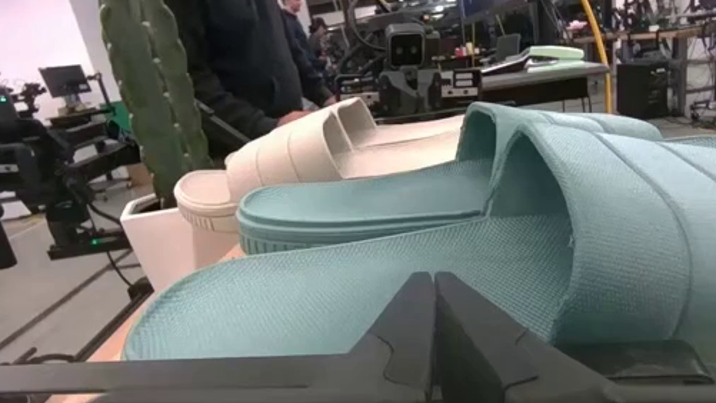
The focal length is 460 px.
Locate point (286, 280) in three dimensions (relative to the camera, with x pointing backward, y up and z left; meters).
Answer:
(-0.149, -0.025, 0.022)

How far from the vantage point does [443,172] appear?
0.266m

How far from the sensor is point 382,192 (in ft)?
0.793

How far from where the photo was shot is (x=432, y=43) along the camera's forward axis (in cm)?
57.6

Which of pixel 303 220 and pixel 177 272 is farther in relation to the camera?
pixel 177 272

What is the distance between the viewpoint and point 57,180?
811mm

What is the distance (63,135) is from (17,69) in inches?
174.44

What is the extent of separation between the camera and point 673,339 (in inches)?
3.96

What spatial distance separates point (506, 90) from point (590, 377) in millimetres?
1017

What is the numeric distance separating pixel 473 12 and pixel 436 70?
30.39 inches

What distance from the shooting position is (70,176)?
814 mm

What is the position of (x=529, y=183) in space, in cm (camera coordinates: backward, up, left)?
(-17.7, 0.7, -6.8)

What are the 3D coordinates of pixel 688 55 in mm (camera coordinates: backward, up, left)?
(-3950, 1329, -2991)

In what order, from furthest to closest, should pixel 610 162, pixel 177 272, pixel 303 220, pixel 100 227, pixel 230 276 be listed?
pixel 100 227
pixel 177 272
pixel 303 220
pixel 230 276
pixel 610 162

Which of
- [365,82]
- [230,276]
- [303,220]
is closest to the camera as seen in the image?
[230,276]

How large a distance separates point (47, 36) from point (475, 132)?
17.371 feet

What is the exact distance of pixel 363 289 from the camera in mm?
145

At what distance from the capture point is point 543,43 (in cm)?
116.6

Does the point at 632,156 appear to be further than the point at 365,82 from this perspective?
No

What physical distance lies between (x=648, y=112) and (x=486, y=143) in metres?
4.904

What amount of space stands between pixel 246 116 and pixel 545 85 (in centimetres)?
63.8

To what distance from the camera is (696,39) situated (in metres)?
3.890

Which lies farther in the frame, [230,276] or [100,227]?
[100,227]
